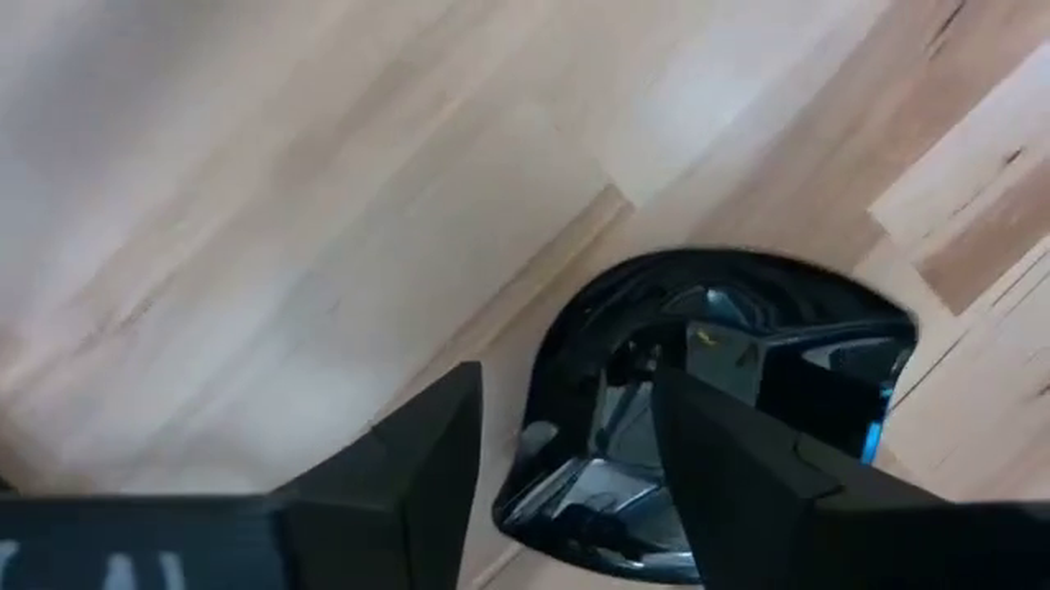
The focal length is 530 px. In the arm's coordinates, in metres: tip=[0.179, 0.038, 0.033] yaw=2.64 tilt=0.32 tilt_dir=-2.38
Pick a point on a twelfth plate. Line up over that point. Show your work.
Twelfth plate: at (599, 312)
Where the gripper would land: (554, 364)
Error right in the image ≈ 0.012 m
Error up in the image ≈ 0.014 m
Image right, in the arm's axes = (cos(yaw), sin(yaw)) = (cos(2.64), sin(2.64)) = (-0.877, 0.481)
Image up, in the arm's axes = (-sin(yaw), cos(yaw)) = (-0.481, -0.877)
Move = error right * image right + error up * image up = 0.012 * (-0.877, 0.481) + 0.014 * (-0.481, -0.877) = (-0.017, -0.007) m
Target = tip + move = (0.179, 0.038) + (-0.017, -0.007) = (0.162, 0.031) m
Length of the move = sqrt((-0.017)^2 + (-0.007)^2) = 0.018 m
Lined up to begin with (within 0.02 m)? 0.018 < 0.02, so yes
